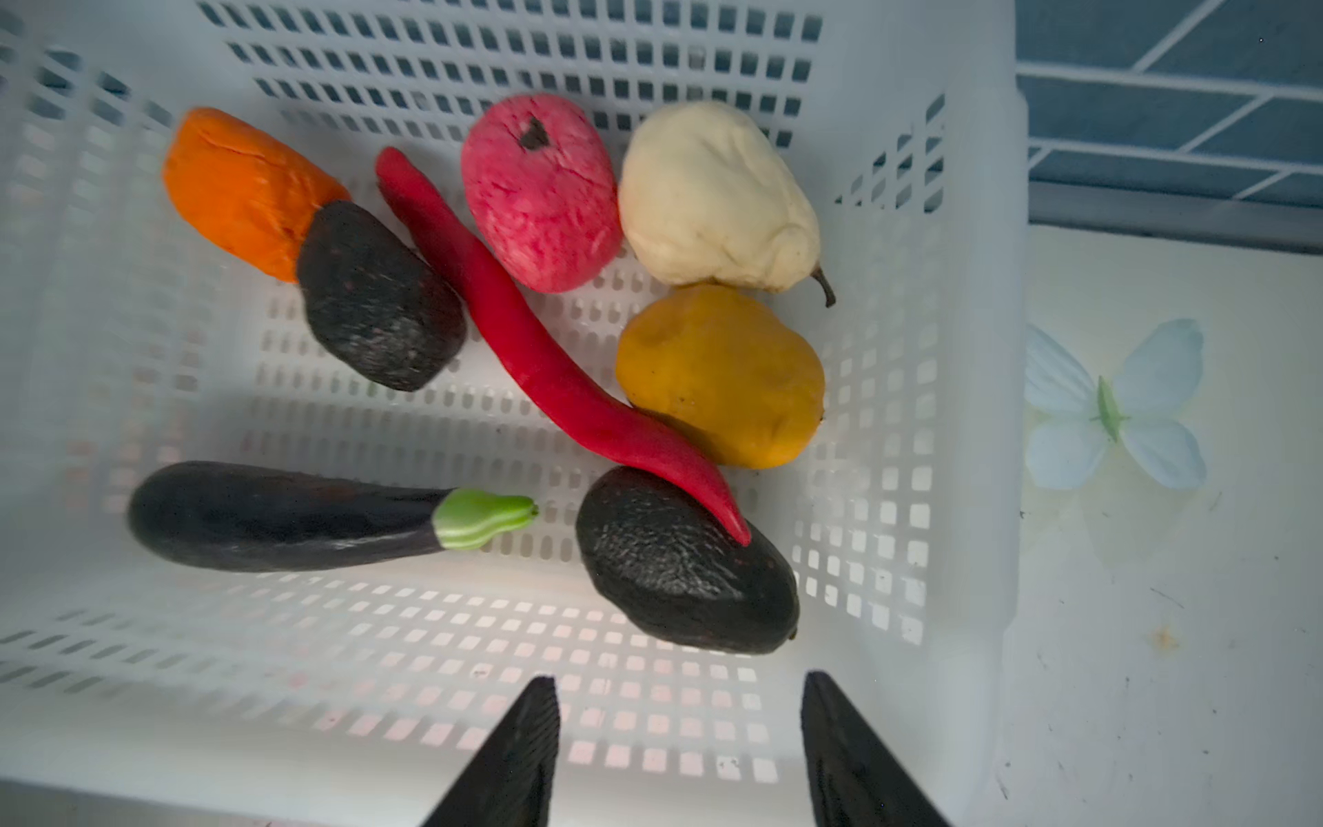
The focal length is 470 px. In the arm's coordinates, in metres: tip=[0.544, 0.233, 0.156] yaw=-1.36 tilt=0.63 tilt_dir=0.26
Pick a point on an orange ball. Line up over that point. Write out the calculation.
Orange ball: pixel (243, 190)
Spot straight below the gripper: (673, 617)
Gap right in the picture ≈ -0.174 m
Gap up in the picture ≈ 0.156 m
Picture right, in the arm's axes = (cos(yaw), sin(yaw)) = (cos(-1.36), sin(-1.36)) = (0.209, -0.978)
Picture up, in the arm's axes = (-sin(yaw), cos(yaw)) = (0.978, 0.209)
Move = gap right · picture right + gap up · picture up = -0.174 · (0.209, -0.978) + 0.156 · (0.978, 0.209) = (0.116, 0.203) m
Goal = tip + move = (0.544, 0.233) + (0.116, 0.203) = (0.660, 0.436) m
Length of the move = √(0.116² + 0.203²) = 0.234 m
Lined up to begin with (within 0.02 m)? 0.234 ≥ 0.02, so no
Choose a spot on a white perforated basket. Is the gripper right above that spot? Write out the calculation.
White perforated basket: pixel (931, 359)
Spot straight below the gripper: (673, 617)
Gap right in the picture ≈ 0.084 m
Gap up in the picture ≈ 0.081 m
Picture right, in the arm's axes = (cos(yaw), sin(yaw)) = (cos(-1.36), sin(-1.36)) = (0.209, -0.978)
Picture up, in the arm's axes = (-sin(yaw), cos(yaw)) = (0.978, 0.209)
Move = gap right · picture right + gap up · picture up = 0.084 · (0.209, -0.978) + 0.081 · (0.978, 0.209) = (0.097, -0.065) m
Goal = tip + move = (0.544, 0.233) + (0.097, -0.065) = (0.641, 0.168) m
Length of the move = √(0.097² + (-0.065)²) = 0.117 m
Lined up (within 0.02 m)? 0.117 ≥ 0.02, so no
